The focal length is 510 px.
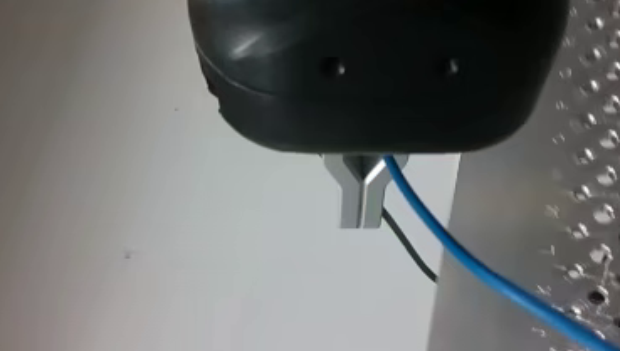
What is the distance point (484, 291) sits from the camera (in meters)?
0.251

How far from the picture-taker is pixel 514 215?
260 mm

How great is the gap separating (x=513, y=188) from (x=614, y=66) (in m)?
0.085

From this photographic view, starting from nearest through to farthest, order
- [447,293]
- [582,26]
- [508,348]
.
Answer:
[508,348] → [447,293] → [582,26]

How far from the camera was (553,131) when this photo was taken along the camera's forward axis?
0.883 feet

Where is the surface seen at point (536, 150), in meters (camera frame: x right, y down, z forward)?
(0.120, -0.013, 0.269)

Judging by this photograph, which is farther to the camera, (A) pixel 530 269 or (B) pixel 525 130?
(B) pixel 525 130

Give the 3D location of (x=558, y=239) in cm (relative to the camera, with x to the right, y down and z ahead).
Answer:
(12.2, 3.1, 24.7)

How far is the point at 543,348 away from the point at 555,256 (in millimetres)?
44

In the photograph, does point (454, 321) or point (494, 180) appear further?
point (494, 180)

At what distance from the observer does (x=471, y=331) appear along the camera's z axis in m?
0.246

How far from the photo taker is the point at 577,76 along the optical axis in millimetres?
276

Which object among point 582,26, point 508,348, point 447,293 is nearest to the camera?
point 508,348

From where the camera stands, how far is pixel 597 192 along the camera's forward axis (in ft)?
0.817

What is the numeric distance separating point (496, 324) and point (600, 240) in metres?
0.063

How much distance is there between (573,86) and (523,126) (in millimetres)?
34

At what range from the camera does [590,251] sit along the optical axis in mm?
239

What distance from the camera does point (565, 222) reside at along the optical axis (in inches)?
9.80

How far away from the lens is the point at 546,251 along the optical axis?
0.247m

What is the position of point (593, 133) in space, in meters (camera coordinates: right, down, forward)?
(0.146, -0.022, 0.261)

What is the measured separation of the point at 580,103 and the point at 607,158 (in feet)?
0.113
